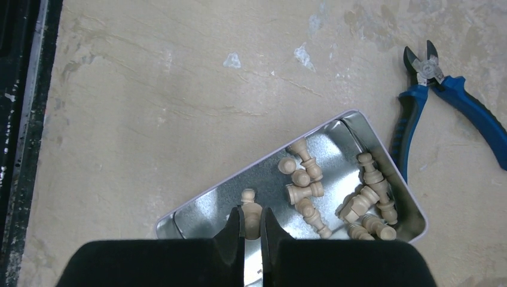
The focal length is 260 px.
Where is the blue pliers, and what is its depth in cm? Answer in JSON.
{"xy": [428, 78], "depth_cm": 24.0}
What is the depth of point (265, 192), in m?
0.25
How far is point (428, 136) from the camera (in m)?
0.25
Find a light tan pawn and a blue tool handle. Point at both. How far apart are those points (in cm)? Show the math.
Light tan pawn: pixel (372, 222), depth ≈ 23.4 cm
Blue tool handle: pixel (449, 89), depth ≈ 23.9 cm
Gap in the image plane ≈ 14.3 cm
Depth gap = 23.9 − 23.4 = 0.5 cm
Straight-line distance = √(gap in the image plane² + depth gap²) = √(14.3² + 0.5²) = 14.3 cm
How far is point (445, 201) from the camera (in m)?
0.25
